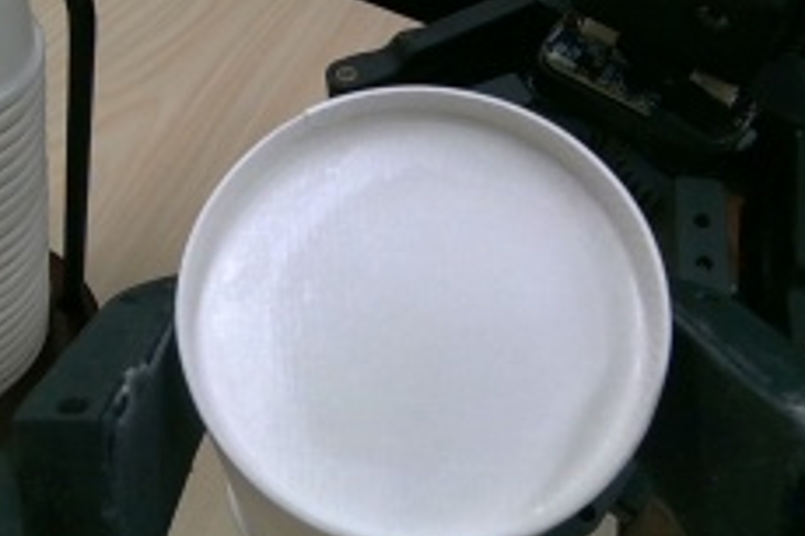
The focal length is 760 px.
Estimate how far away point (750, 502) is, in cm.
7.3
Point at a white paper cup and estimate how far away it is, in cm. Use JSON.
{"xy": [425, 296], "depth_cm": 8.2}
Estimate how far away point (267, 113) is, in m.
0.382
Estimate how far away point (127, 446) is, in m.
0.073
